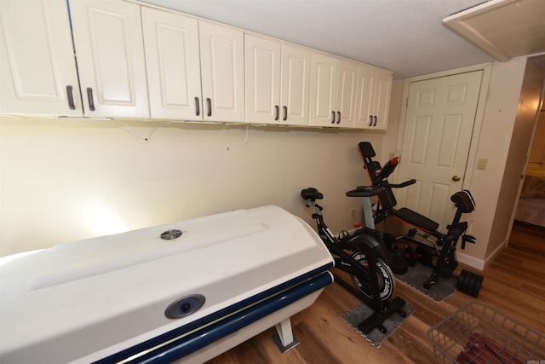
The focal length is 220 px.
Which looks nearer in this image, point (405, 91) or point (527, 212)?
point (405, 91)

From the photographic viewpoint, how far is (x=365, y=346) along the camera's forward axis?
1495 millimetres

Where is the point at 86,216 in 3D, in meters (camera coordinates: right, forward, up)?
(-1.26, 1.46, -0.24)

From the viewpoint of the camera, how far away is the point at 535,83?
2.24 meters

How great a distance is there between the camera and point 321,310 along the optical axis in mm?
1804

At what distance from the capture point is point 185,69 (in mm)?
1392

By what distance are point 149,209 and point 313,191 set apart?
141 cm

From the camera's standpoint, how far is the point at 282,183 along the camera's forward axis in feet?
7.44

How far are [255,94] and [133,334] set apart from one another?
1.57 metres

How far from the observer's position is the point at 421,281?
2.18 meters

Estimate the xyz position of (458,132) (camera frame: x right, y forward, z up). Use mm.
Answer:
(2116, 2451, 562)

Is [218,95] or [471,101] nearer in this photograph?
[218,95]

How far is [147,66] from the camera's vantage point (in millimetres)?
1288

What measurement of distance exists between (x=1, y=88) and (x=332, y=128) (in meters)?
2.44

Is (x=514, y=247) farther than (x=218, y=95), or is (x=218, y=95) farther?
(x=514, y=247)

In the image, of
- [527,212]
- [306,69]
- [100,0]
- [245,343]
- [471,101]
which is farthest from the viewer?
[527,212]

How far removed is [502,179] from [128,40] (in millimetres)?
3395

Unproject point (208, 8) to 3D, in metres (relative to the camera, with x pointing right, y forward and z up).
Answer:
(-0.40, 1.32, 1.06)

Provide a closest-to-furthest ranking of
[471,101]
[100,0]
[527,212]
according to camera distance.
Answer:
[100,0] → [471,101] → [527,212]

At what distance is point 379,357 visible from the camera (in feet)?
4.65

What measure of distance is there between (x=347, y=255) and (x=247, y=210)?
948 mm

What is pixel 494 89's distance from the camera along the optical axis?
85.6 inches

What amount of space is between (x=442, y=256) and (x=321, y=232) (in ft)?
4.05
